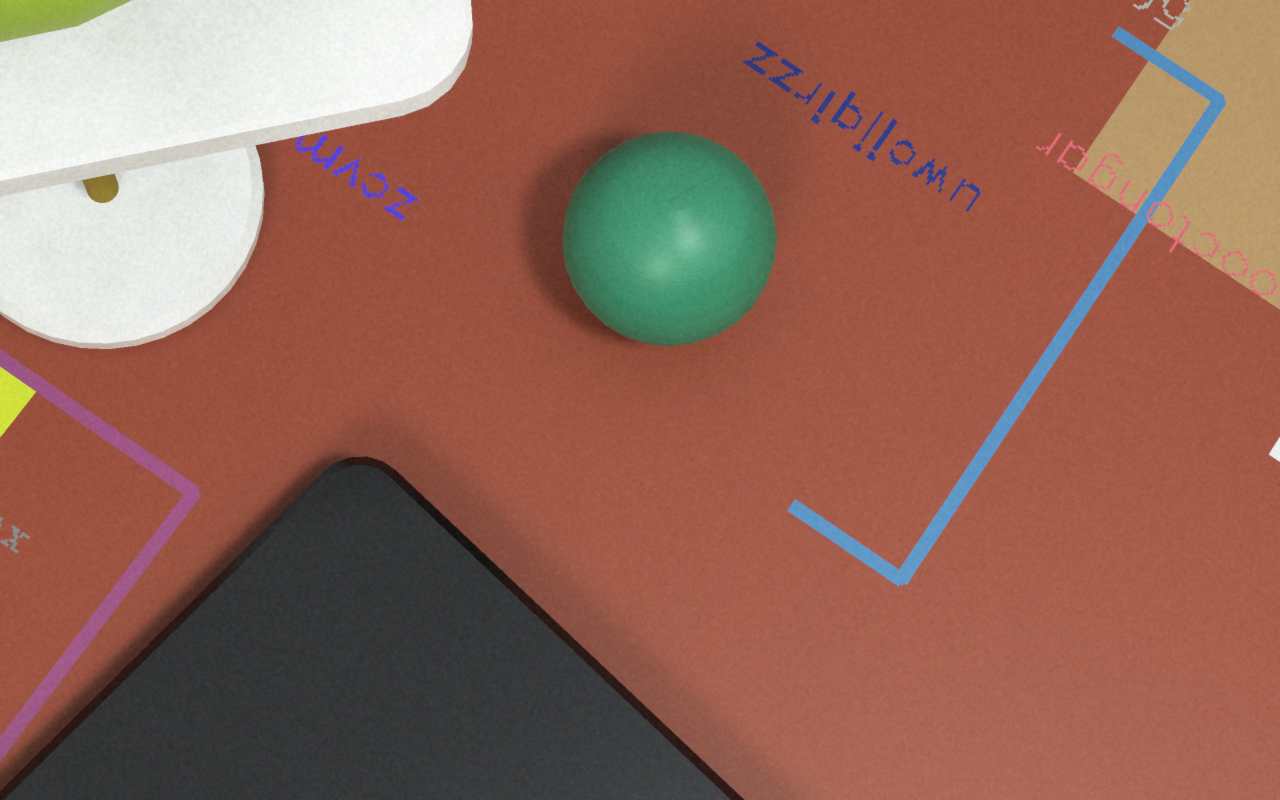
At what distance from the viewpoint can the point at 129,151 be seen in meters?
0.354

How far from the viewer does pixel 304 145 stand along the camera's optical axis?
1.636 feet

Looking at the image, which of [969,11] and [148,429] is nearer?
[148,429]

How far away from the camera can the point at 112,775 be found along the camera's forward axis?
0.454 metres

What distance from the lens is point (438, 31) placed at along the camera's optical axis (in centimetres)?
36.1

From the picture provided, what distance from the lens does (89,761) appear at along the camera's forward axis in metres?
0.455

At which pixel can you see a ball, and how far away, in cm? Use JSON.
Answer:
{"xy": [669, 238], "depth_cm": 45.9}

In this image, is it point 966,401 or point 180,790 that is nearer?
point 180,790

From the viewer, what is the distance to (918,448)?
0.493 metres

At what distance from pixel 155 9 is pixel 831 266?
179mm

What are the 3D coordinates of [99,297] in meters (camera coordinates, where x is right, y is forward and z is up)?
(-0.101, 0.480, 0.019)

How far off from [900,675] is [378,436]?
10.8 cm

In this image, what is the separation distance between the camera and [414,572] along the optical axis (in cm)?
46.8

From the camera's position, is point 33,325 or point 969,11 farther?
point 969,11

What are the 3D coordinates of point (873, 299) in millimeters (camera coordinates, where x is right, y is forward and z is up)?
(45, 500, 20)

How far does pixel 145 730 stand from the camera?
45.7 cm

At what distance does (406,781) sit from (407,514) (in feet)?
0.159

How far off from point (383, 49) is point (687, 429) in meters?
0.149
